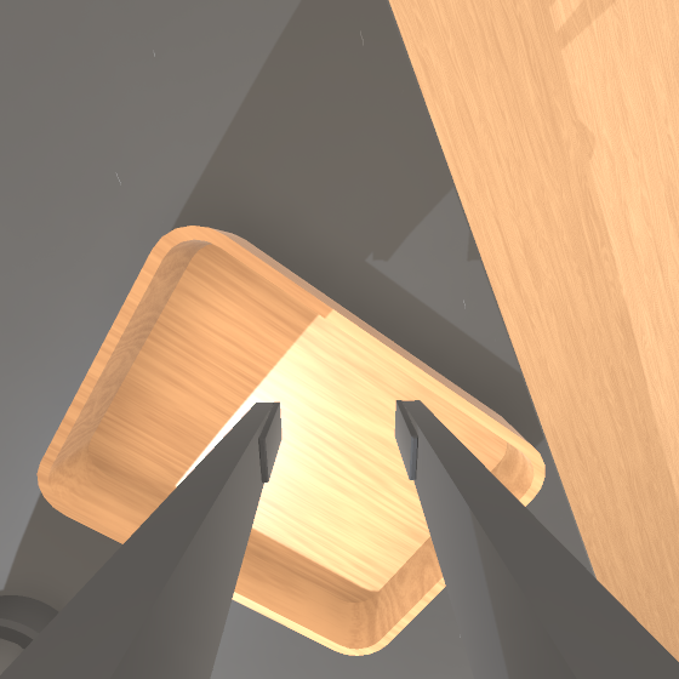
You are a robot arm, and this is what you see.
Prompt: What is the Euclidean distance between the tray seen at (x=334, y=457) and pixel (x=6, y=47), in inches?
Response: 12.1 in

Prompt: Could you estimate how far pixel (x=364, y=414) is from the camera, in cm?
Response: 22.1 cm

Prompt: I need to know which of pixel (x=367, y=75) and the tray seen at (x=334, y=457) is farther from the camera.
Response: the tray seen at (x=334, y=457)

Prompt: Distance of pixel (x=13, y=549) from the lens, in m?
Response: 0.254 m

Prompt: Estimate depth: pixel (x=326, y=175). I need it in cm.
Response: 18.6 cm

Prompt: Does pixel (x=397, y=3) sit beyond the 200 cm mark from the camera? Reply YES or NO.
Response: NO

